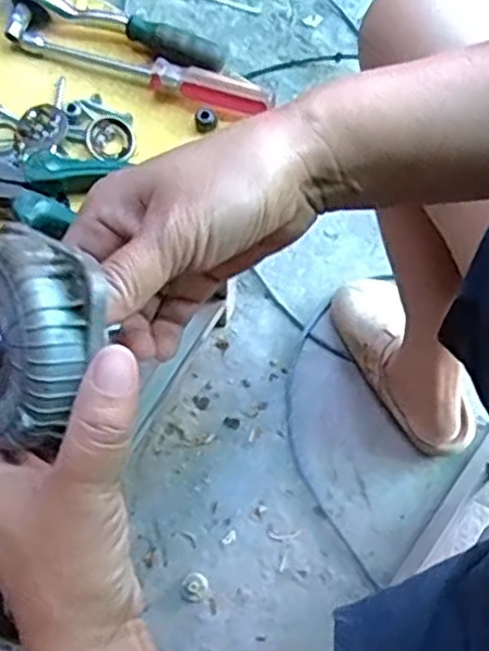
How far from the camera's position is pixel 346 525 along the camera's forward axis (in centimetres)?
81.2

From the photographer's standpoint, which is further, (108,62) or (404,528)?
(404,528)

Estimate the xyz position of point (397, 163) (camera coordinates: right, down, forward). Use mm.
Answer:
(65, -68, 303)

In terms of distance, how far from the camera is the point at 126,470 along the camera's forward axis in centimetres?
85.2

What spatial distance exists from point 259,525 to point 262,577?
0.194ft

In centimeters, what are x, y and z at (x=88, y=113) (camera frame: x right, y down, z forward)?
(-10.5, -14.2, 50.2)

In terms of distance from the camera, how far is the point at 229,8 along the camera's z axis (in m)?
1.071

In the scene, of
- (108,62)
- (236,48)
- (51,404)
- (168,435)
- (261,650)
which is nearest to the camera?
(51,404)

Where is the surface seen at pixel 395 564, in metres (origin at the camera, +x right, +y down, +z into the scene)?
(0.173, 0.274, 0.793)

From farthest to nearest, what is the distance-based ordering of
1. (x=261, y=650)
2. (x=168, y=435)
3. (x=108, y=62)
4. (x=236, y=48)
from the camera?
(x=236, y=48) > (x=168, y=435) > (x=261, y=650) > (x=108, y=62)

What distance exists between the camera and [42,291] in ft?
0.827

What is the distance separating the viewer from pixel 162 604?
31.61 inches

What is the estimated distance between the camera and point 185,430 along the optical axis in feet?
2.840

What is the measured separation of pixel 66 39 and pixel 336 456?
0.541 meters

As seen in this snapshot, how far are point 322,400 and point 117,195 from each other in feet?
2.059

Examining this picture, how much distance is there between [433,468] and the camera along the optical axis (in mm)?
841

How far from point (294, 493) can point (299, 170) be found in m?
0.603

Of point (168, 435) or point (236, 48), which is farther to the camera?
point (236, 48)

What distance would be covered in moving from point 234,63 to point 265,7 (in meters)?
0.101

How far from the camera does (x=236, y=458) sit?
85.2 cm

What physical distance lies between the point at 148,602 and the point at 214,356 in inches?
11.88

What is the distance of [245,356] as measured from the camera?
90.3 centimetres

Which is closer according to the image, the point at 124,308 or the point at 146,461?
the point at 124,308
